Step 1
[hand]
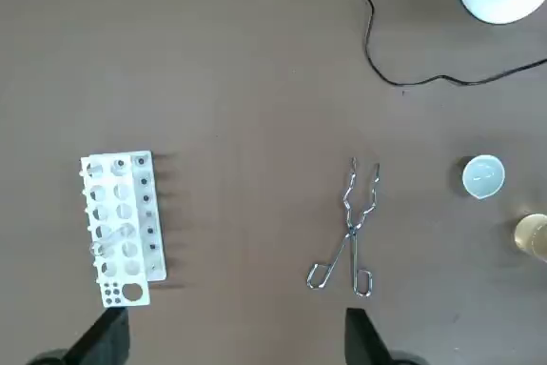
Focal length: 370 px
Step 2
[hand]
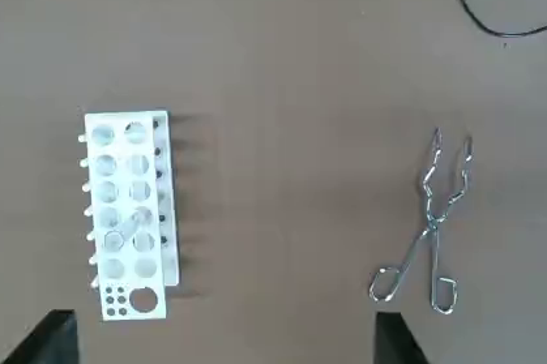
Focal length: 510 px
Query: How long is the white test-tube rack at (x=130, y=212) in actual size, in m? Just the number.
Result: 0.223
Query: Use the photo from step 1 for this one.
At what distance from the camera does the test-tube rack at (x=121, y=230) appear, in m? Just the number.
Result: 0.522
